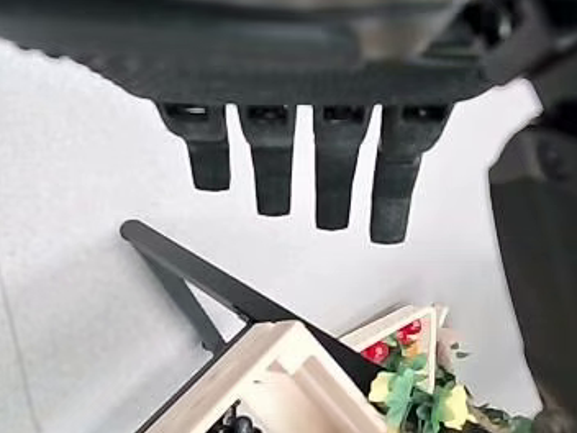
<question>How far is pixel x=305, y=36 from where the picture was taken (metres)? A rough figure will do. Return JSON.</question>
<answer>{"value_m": 0.06}</answer>
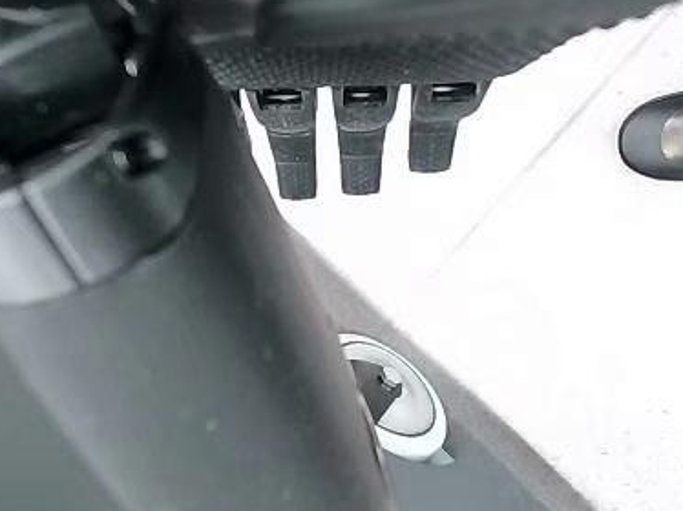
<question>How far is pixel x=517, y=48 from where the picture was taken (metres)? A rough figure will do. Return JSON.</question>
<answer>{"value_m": 0.08}</answer>
